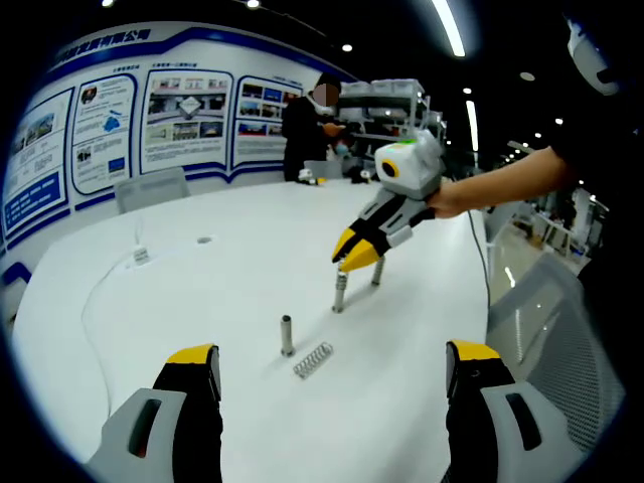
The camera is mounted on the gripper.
Question: Give the depth of the spot at (215, 362) relative to the camera.
Answer: 0.088 m.

Question: Tell me the distance from the viewpoint to the spot at (428, 350).
Answer: 0.238 m or so.

Question: is the camera less than 2 m away from the spot at (488, 229)
Answer: Yes.

Question: Looking at this photo, is the spot at (337, 430) or the spot at (449, 312) farther from where the picture was taken?
Answer: The spot at (449, 312) is further.

Question: Between the spot at (215, 362) and the spot at (337, 430), how far is it?
Answer: About 0.142 m, straight-line.

Question: is the spot at (368, 107) closer than 5.5 m to the camera
Answer: Yes.

Question: Give me the depth of the spot at (302, 313).
Answer: About 0.294 m from the camera.

